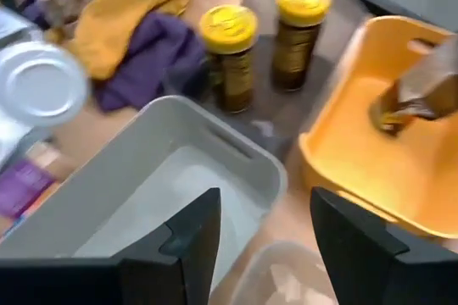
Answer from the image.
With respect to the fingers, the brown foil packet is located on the right.
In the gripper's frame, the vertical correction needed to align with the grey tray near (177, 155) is 2 inches down.
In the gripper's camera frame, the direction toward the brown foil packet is up.
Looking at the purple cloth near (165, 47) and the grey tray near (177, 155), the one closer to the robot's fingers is the grey tray.
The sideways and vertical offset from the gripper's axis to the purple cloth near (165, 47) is 4 inches left and 2 inches up.
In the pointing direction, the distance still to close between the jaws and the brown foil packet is 6 inches.
